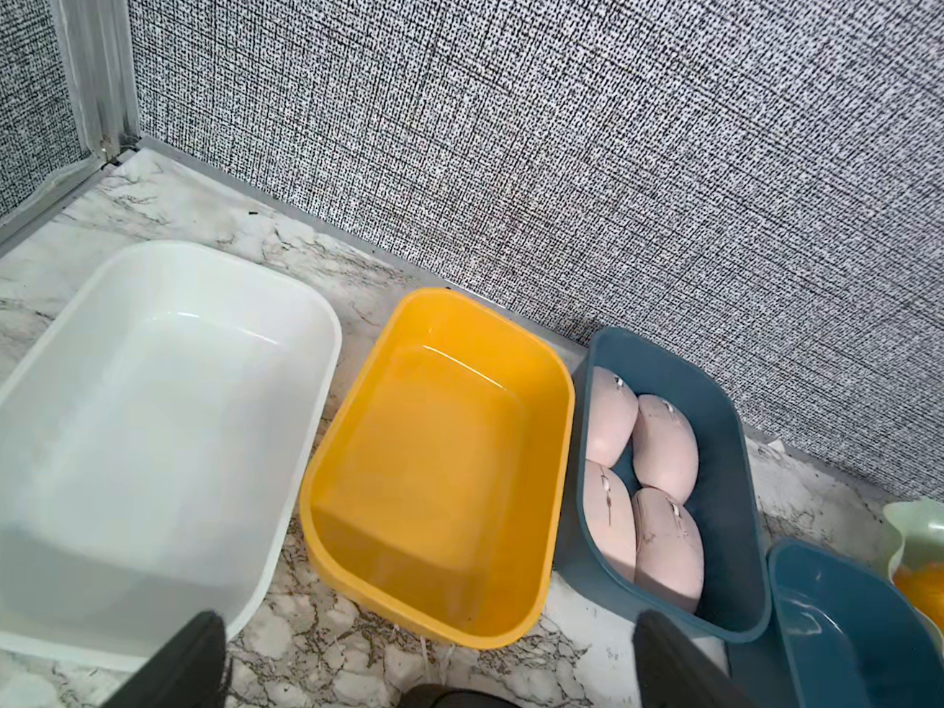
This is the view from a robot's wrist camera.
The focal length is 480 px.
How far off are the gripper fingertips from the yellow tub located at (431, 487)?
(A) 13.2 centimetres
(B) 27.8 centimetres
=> B
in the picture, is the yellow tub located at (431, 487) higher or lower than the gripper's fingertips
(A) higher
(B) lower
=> A
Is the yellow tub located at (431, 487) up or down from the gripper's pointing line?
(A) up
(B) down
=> B
